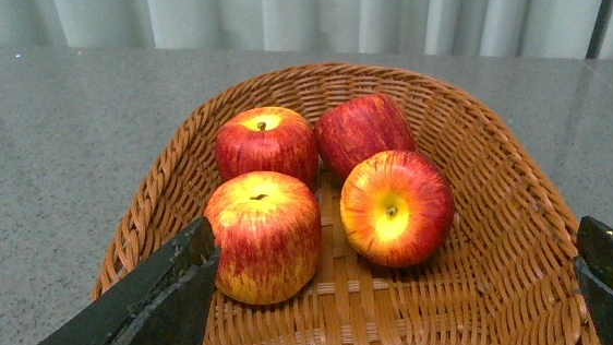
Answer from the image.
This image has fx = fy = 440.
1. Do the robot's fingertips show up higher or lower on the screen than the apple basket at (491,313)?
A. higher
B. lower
A. higher
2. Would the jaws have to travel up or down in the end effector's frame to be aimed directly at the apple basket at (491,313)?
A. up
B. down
B. down
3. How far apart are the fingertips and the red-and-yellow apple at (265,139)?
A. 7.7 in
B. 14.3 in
A. 7.7 in
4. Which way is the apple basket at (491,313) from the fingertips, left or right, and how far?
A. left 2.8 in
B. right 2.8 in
B. right 2.8 in
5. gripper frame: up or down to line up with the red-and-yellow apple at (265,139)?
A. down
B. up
A. down
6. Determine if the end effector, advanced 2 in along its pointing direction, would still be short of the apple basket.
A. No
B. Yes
B. Yes
